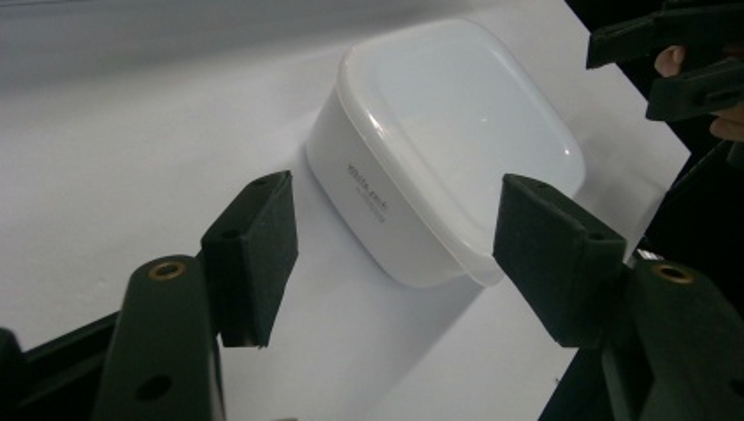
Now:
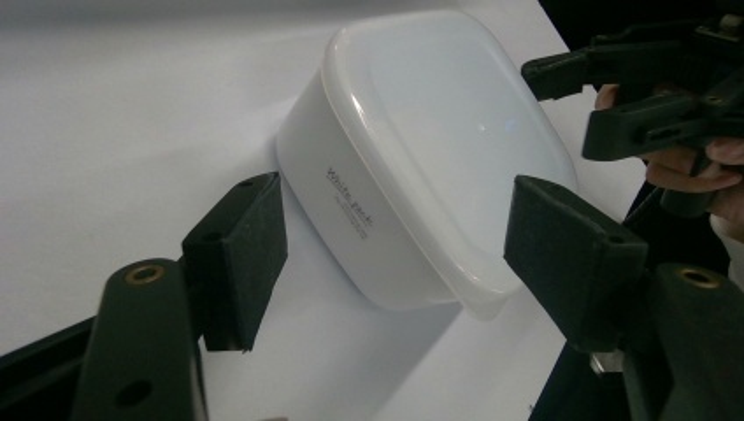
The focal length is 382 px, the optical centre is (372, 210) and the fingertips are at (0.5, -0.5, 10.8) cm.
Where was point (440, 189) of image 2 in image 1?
[445, 176]
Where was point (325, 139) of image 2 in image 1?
[345, 142]
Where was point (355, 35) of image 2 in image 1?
[365, 51]
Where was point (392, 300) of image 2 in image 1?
[412, 277]
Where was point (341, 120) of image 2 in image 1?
[356, 125]
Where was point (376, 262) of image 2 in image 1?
[394, 242]
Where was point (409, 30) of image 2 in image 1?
[414, 43]
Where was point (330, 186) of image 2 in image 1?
[351, 179]
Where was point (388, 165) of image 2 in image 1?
[397, 159]
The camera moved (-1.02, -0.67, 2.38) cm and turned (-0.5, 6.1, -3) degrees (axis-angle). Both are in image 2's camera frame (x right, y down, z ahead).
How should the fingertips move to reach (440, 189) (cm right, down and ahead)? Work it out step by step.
Same point in image 1: (445, 176)
Lens distortion: small
With the camera's turn undone = (445, 176) rotated by (0.5, -6.1, 3) degrees = (405, 176)
Shift in x = 405 - 440 = -35 px
Pixels from centre = 405 - 372 = 33 px
Depth = (focal length × move right - pixels from centre × move ahead) / shift = (382 × (-1.02) - 33 × 2.38) / (-35) = (-389.64 - 78.54) / (-35) = -468.18 / (-35) = 13.4 cm
Right of the camera = (x - centre x) × depth / focal length = (440 - 372) × 13.4 / 382 = 2.4 cm
Down from the camera = (y - centre y) × depth / focal length = (189 - 210) × 13.4 / 382 = -0.7 cm
Offset = (right, down, depth) - fingertips = (2.4, -0.7, 13.4) - (0.5, -0.5, 10.8) = (1.9, -0.2, 2.6) cm
Would the fingertips close on that exact spot? no
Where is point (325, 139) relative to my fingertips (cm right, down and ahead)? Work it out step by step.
Same point in image 1: (345, 142)
Lens distortion: small
With the camera's turn undone = (345, 142) rotated by (0.5, -6.1, 3) degrees = (307, 135)
Shift in x = 307 - 325 = -18 px
Pixels from centre = 307 - 372 = -65 px
Depth = (focal length × move right - pixels from centre × move ahead) / shift = (382 × (-1.02) - (-65) × 2.38) / (-18) = (-389.64 - (-154.7)) / (-18) = -234.94 / (-18) = 13.1 cm
Right of the camera = (x - centre x) × depth / focal length = (325 - 372) × 13.1 / 382 = -1.6 cm
Down from the camera = (y - centre y) × depth / focal length = (139 - 210) × 13.1 / 382 = -2.4 cm
Offset = (right, down, depth) - fingertips = (-1.6, -2.4, 13.1) - (0.5, -0.5, 10.8) = (-2.1, -1.9, 2.3) cm
Would the fingertips close on that exact spot? no
